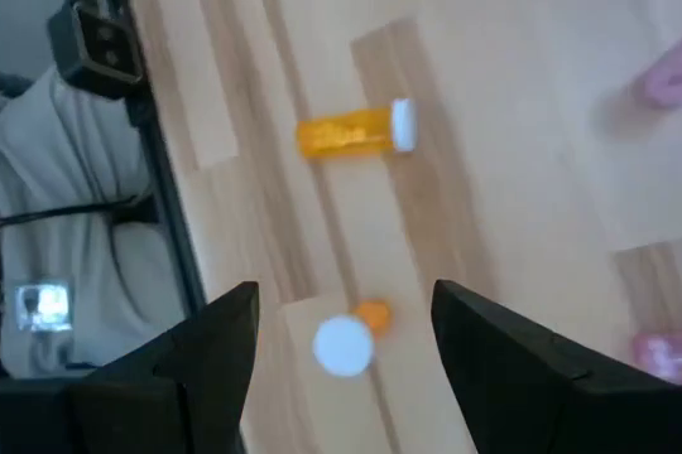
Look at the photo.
pointing line of jaws within 0.03 m of the white cap at (342,341)
Return a boolean. false
Before grasping the small orange medicine bottle at (370,131), should you move the gripper right? Return a boolean. true
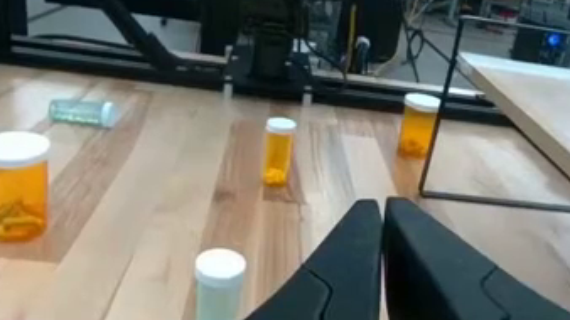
Before grasping the white cap at (7,150), should you move the gripper right? Return a boolean. false
